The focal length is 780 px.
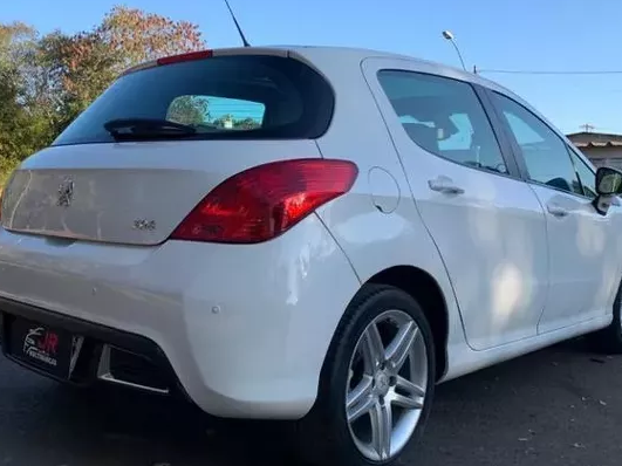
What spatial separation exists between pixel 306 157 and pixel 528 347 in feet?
6.09

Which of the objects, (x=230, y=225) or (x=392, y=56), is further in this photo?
(x=392, y=56)

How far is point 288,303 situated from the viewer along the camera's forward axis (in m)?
2.59

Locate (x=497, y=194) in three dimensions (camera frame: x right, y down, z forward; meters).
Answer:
(0.88, -0.18, 3.68)

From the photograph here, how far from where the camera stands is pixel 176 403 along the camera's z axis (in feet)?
12.7

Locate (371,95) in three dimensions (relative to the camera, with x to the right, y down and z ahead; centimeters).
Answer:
(25, -56, 318)

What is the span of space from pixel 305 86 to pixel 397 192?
55 cm

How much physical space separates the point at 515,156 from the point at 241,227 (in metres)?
1.99

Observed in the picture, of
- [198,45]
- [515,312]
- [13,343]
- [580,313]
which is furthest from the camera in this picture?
[198,45]

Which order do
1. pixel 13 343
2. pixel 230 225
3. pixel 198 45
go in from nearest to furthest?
pixel 230 225, pixel 13 343, pixel 198 45

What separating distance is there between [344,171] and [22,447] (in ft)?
5.93

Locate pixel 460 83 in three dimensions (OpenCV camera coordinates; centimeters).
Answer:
(76, -76, 394)

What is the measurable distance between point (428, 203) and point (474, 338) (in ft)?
2.41

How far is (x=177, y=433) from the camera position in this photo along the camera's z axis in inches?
138

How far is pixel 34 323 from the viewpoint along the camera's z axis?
10.1 feet

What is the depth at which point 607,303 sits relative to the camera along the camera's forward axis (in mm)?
4905

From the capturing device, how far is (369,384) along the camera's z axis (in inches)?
120

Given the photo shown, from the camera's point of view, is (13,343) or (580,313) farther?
(580,313)

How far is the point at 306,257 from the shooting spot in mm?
2634

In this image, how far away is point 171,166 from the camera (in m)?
2.75

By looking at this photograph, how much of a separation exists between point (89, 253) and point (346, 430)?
1135 mm

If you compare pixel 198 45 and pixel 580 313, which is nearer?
pixel 580 313

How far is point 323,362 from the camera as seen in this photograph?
9.00 ft
